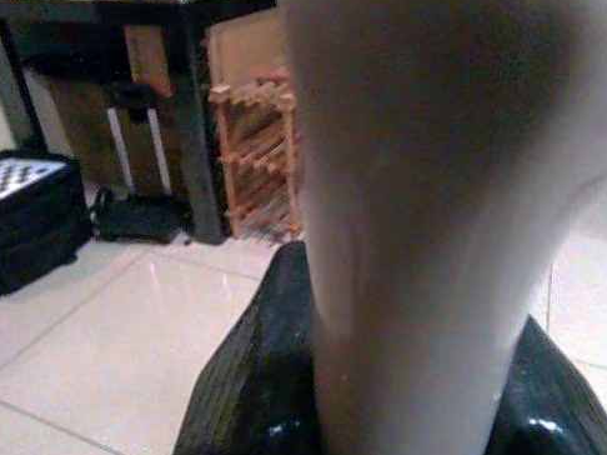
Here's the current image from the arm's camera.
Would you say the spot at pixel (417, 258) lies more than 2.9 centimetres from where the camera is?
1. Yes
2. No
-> 1.
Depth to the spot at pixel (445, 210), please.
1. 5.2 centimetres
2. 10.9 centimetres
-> 1.
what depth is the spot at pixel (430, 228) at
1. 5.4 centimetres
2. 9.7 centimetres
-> 1.
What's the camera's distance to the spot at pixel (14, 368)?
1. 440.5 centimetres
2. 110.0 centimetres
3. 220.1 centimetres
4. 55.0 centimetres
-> 2.
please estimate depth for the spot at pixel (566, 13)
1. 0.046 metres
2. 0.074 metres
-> 1.
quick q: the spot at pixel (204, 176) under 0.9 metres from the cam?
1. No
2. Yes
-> 1.
